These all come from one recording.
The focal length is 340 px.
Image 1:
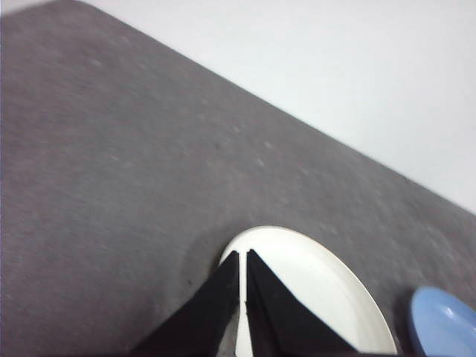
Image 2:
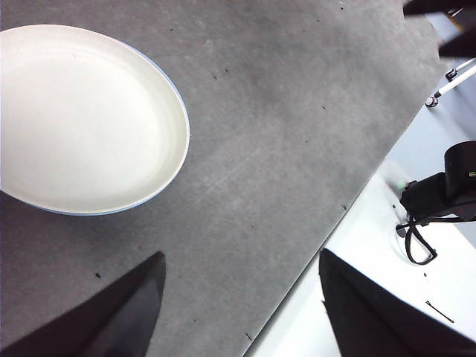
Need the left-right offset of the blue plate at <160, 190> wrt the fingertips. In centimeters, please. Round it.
left: 8

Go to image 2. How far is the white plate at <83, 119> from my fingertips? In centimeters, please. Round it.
27

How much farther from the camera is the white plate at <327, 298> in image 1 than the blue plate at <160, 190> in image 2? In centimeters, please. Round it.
7

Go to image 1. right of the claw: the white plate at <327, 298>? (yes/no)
yes

